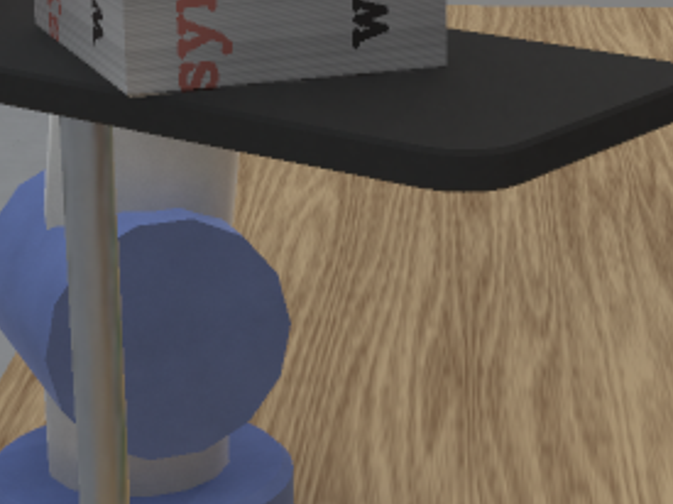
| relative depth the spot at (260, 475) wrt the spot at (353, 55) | 385 millimeters |
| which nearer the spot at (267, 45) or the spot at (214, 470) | the spot at (267, 45) |
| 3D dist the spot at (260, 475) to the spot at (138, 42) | 421 millimeters |
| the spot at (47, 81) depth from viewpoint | 441 millimeters |
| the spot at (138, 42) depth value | 420 millimeters |
